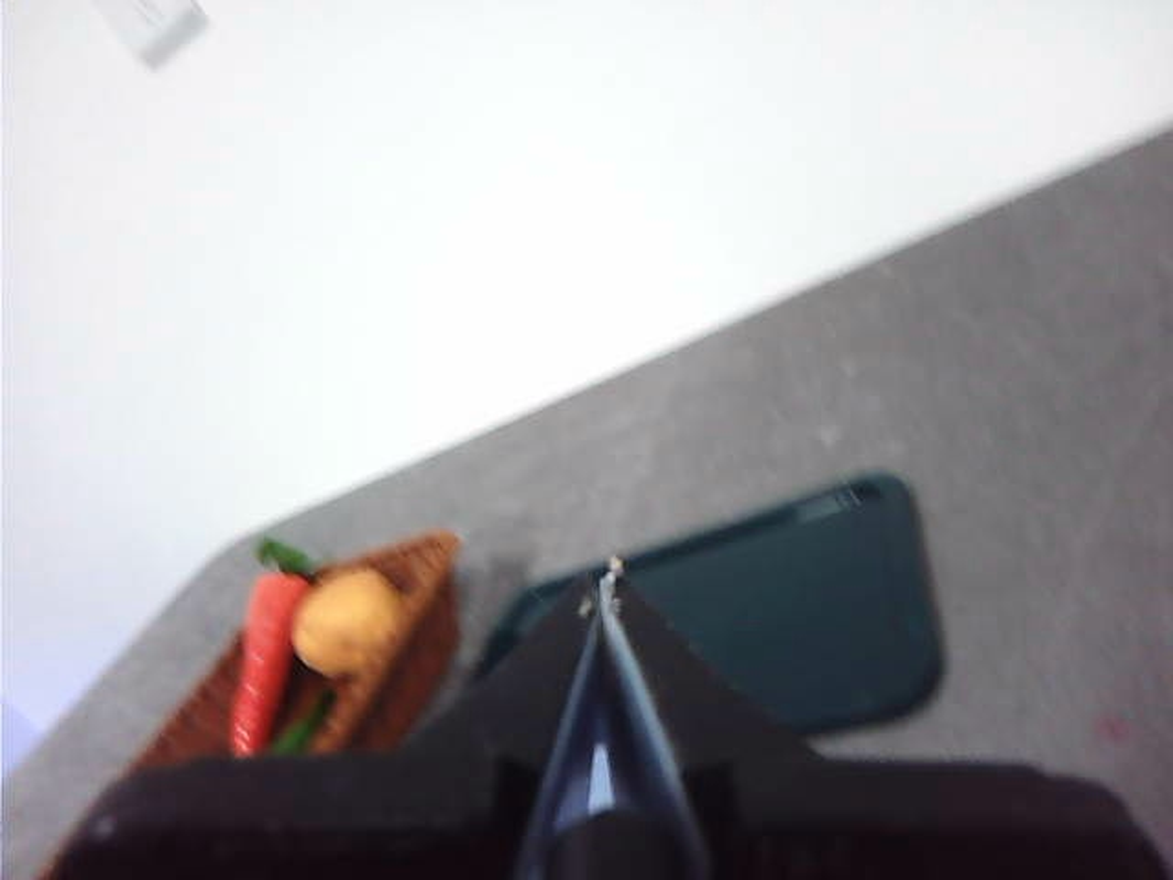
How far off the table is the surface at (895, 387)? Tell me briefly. Its height is 0.000 m.
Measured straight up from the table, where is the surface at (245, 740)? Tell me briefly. Its height is 0.034 m.
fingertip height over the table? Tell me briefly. The tips are 0.200 m up.
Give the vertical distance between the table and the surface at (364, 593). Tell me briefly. It's 0.068 m up.
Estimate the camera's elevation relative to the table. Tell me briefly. The camera is at 0.269 m.
